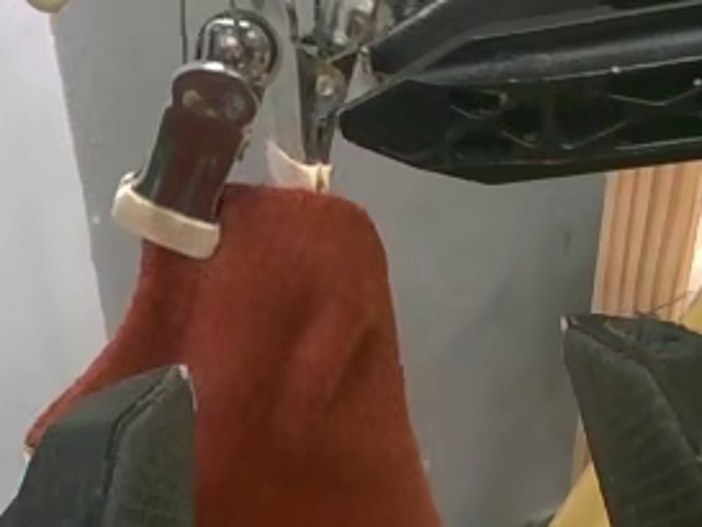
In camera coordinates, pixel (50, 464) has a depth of 8.1 centimeters.
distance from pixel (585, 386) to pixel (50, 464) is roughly 5.3 centimeters
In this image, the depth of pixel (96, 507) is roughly 7.5 centimeters.
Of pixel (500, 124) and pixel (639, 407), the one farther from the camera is pixel (500, 124).
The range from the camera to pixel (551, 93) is 15.6 centimeters.
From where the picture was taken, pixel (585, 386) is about 10.4 centimeters away.
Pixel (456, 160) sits 16.6 centimeters from the camera.
